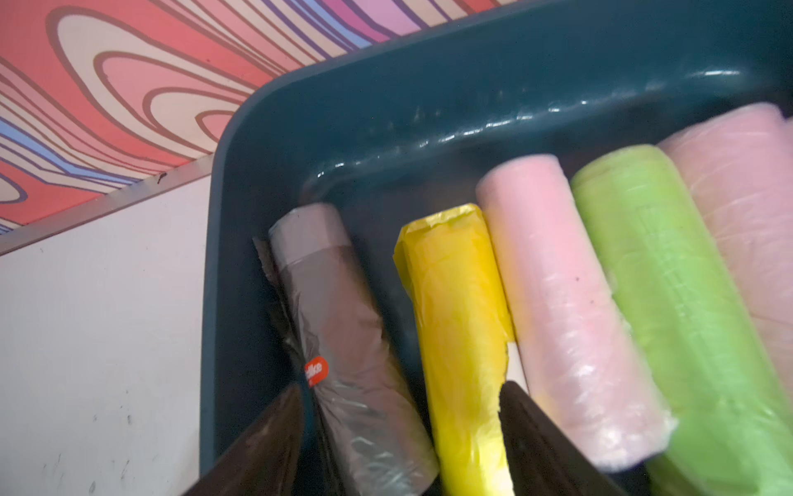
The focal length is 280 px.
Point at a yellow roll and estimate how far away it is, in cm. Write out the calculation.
Pixel: (444, 259)
Edges: (423, 363), (514, 344)
Span in pixels = √((514 − 423)² + (363 − 344)²) = 93 px
Real span ≈ 4.6 cm
Depth = focal length × real span ÷ span in pixels = 280 × 4.6 ÷ 93 = 13.8 cm
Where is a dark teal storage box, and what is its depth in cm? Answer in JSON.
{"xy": [378, 131], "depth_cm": 19.1}
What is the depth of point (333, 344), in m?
0.148
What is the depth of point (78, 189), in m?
0.264
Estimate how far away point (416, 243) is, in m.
0.147
